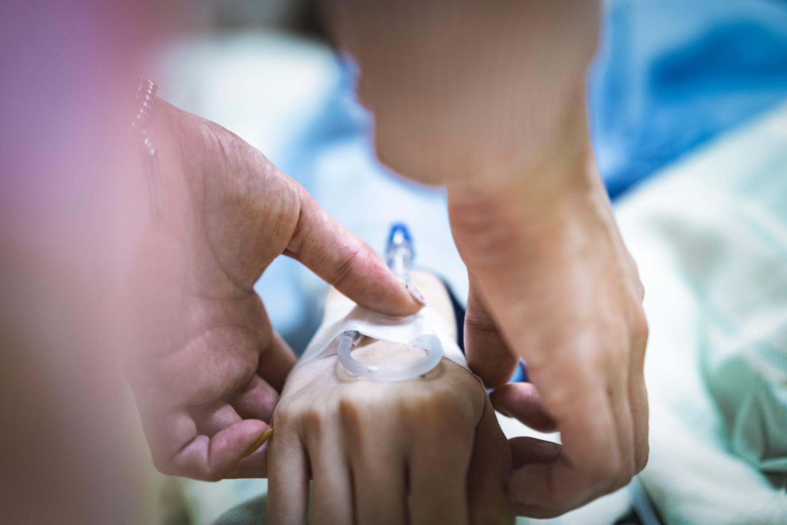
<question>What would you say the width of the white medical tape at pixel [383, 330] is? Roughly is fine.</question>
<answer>about 0.03 metres</answer>
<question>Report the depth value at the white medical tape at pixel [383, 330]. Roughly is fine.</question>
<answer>about 0.25 metres</answer>
